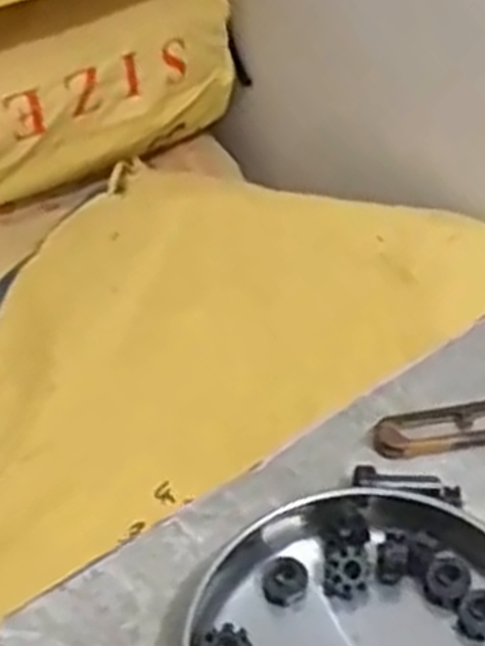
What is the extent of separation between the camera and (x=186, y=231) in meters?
1.06

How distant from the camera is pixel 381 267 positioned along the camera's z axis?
967mm

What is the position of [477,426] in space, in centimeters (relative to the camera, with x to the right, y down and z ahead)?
(11.4, 5.0, 49.5)

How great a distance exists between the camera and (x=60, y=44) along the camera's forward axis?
1131 millimetres

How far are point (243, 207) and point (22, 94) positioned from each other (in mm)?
265

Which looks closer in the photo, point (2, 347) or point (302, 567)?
point (302, 567)

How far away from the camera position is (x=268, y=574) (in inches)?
17.21

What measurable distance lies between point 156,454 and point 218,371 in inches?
3.78

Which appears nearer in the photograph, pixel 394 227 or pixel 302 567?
pixel 302 567

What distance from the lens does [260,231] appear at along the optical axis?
1022 mm

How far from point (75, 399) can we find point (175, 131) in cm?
42.0

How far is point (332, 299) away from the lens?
982 millimetres

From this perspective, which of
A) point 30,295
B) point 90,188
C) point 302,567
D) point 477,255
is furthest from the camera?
point 90,188

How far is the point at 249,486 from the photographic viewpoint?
18.93 inches

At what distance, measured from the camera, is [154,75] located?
47.37 inches

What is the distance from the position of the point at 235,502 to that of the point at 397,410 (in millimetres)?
94

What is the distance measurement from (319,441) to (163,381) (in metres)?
0.52

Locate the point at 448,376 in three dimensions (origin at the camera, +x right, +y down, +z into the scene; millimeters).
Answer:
(106, 27, 524)

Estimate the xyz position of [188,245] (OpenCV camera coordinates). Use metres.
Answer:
(-0.054, -0.078, 1.049)

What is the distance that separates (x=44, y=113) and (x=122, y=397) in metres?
0.33

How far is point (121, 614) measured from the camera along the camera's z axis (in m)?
0.44

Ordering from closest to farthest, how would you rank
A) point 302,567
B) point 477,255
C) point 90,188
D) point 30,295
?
point 302,567 → point 477,255 → point 30,295 → point 90,188
